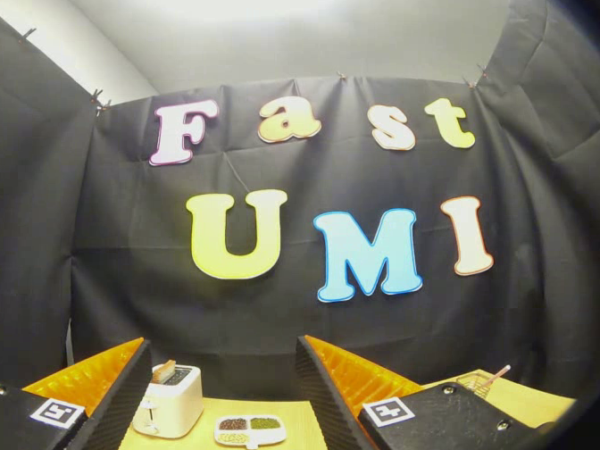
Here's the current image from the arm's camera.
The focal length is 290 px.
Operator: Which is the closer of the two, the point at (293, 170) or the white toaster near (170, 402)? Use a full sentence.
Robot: Of the white toaster near (170, 402) and the point at (293, 170), the one nearer the lens is the white toaster near (170, 402).
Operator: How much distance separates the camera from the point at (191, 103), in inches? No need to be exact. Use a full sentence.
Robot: The distance from the camera to the point at (191, 103) is 41 inches.
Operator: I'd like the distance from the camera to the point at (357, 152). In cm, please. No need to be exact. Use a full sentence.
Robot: The estimated depth of the point at (357, 152) from the camera is 98 centimetres.
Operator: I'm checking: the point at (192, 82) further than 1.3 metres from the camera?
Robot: Yes
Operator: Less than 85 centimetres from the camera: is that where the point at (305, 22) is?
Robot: No
